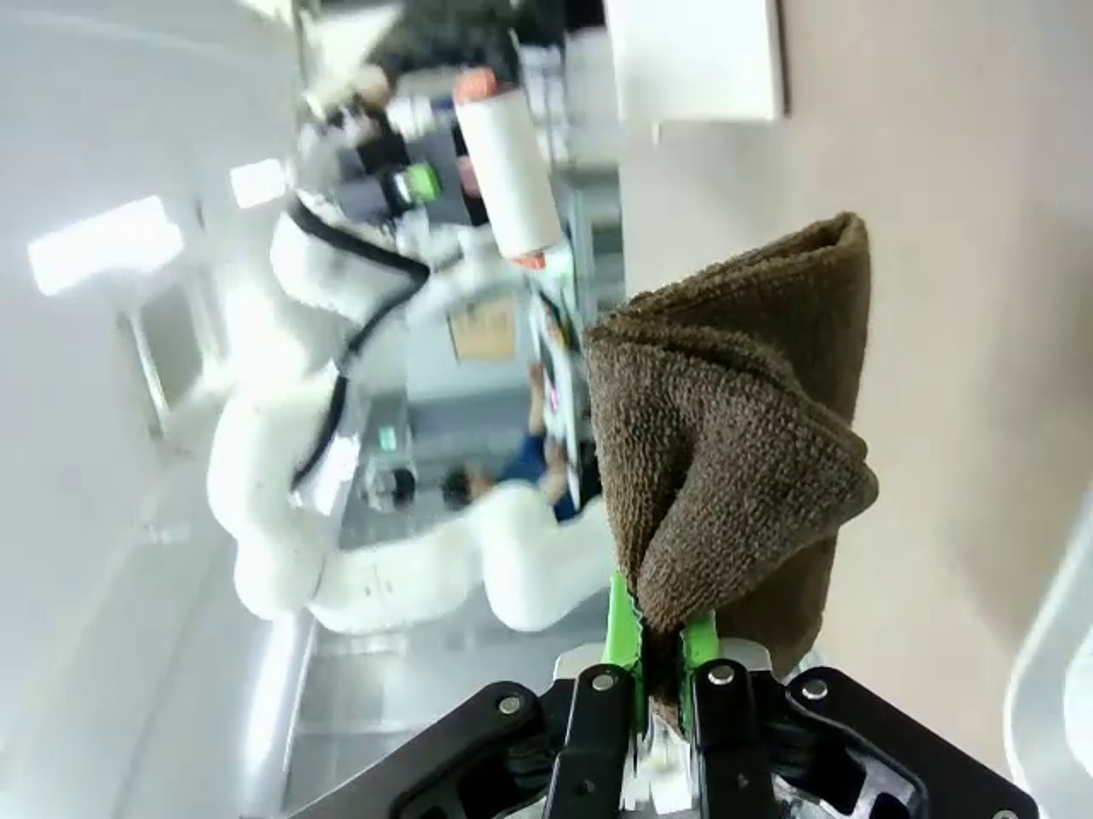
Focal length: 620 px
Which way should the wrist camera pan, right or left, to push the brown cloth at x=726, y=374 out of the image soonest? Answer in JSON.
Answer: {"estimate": "left"}
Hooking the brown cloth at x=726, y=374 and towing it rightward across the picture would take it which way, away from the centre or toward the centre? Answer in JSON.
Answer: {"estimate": "away from the centre"}
